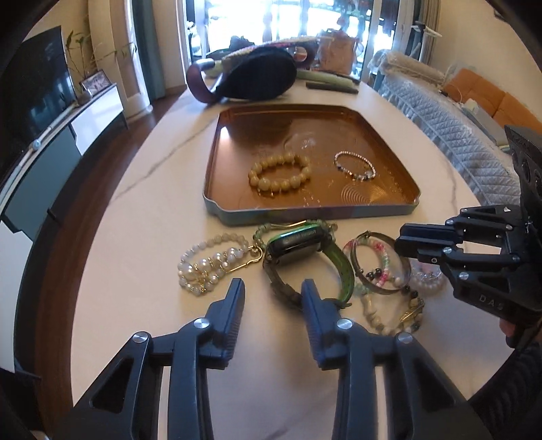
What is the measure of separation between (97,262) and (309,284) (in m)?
0.215

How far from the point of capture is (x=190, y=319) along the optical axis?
14.2 cm

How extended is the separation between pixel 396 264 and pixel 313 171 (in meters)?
0.141

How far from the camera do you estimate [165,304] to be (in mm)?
147

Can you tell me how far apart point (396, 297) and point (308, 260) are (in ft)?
0.289

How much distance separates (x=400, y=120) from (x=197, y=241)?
512mm

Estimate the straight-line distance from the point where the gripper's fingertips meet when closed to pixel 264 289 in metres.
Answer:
0.032

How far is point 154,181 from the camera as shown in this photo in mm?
230

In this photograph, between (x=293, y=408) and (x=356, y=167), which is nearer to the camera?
(x=293, y=408)

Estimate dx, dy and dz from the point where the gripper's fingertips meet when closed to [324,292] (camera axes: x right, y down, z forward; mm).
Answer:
(43, 16, 28)

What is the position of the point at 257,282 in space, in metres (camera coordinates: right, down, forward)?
(-0.011, 0.042, 0.162)

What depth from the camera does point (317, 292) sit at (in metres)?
0.104

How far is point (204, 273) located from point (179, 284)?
26 millimetres

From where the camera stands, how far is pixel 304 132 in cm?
29.7

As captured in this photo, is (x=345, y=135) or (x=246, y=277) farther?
(x=345, y=135)

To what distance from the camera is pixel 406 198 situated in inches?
8.79

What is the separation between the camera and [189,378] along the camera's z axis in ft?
0.162

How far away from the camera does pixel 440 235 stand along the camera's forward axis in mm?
127

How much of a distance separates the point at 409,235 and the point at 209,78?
68.7 centimetres

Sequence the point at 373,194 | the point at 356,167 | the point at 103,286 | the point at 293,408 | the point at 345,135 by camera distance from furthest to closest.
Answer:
the point at 345,135
the point at 356,167
the point at 373,194
the point at 103,286
the point at 293,408

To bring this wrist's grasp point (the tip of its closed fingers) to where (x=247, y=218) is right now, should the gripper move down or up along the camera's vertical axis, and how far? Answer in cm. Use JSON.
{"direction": "up", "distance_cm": 4.4}

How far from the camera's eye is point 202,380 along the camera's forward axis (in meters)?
0.053

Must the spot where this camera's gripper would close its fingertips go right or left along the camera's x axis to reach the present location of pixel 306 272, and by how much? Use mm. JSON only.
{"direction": "right", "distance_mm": 29}

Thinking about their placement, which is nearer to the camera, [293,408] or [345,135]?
[293,408]

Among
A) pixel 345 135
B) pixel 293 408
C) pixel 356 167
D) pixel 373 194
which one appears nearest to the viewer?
pixel 293 408

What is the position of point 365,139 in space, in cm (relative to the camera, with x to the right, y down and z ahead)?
(15.4, -14.7, 29.6)

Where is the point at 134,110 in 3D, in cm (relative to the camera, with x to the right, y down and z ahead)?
(-110.0, -95.2, 120.3)
